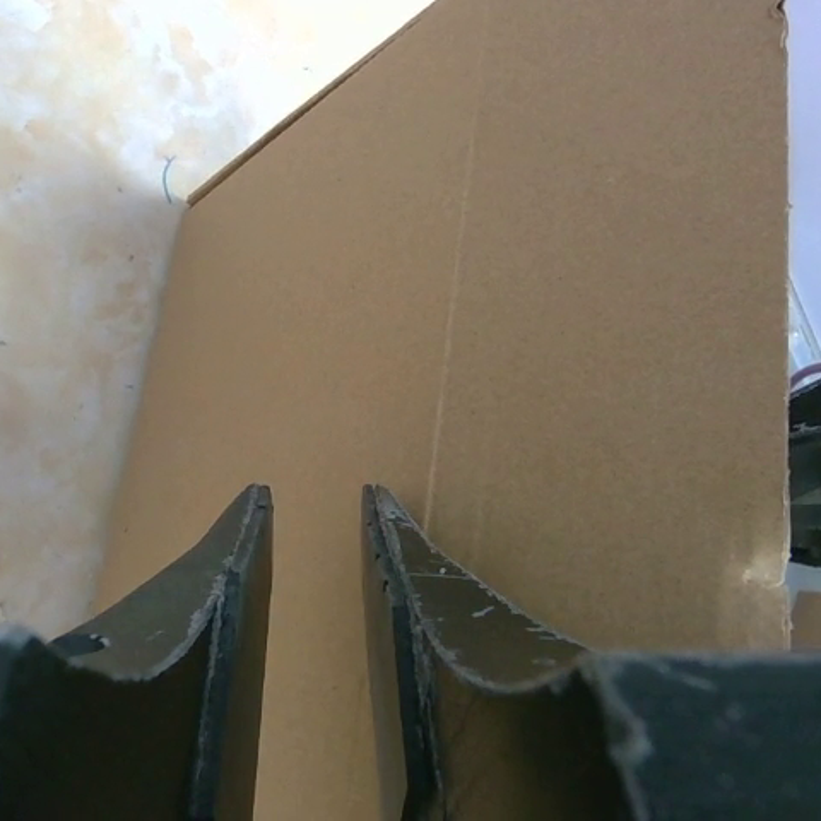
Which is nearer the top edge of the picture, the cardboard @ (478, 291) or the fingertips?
the cardboard @ (478, 291)
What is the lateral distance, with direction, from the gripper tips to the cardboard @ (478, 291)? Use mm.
right by 34 millimetres
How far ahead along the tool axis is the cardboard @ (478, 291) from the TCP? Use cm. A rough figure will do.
4 centimetres
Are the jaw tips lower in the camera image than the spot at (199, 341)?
yes
